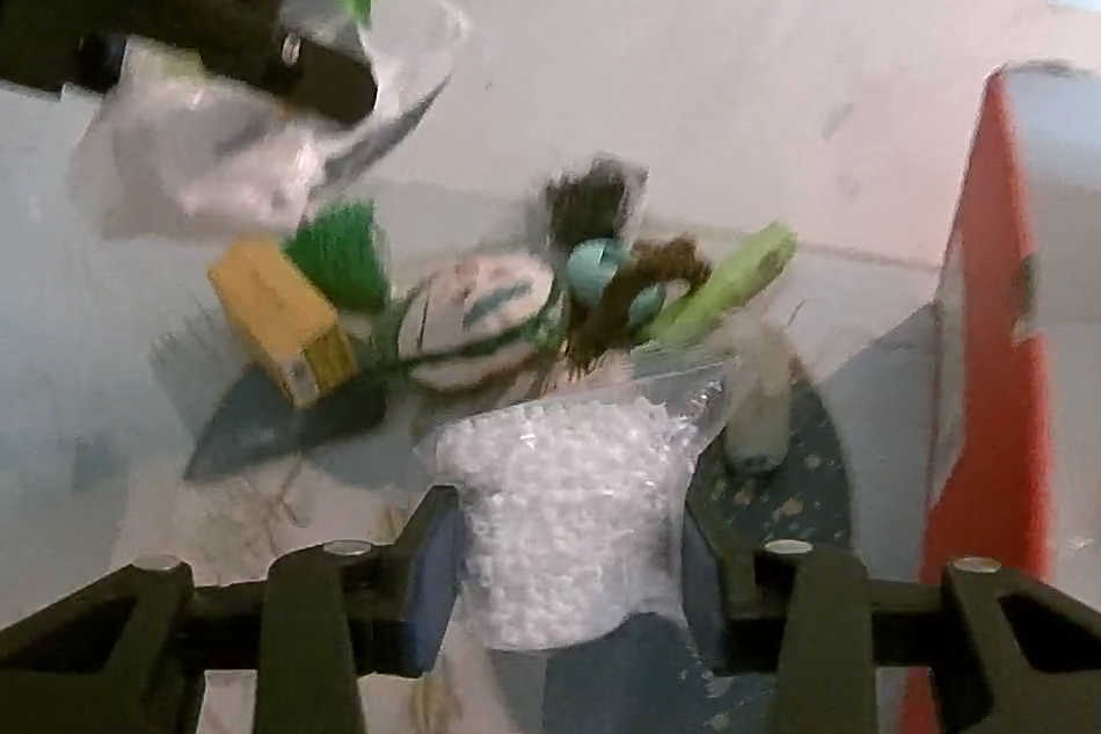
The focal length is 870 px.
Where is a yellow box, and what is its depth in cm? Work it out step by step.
Position in the image: (286, 322)
Edges: (248, 351), (317, 288)
Size in the image = √((317 − 248)² + (351 − 288)²) = 93 px
True size ≈ 3.6 cm
Distance from the camera = focal length × true size ÷ size in the image = 870 × 3.6 ÷ 93 = 33.7 cm
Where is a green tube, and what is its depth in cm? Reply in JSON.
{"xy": [727, 282], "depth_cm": 33.1}
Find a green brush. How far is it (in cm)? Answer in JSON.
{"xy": [344, 259], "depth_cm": 37.8}
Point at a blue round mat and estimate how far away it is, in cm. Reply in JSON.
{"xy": [796, 467], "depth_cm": 28.9}
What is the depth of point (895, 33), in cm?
47.9
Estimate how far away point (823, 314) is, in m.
0.337
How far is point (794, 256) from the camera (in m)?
0.360
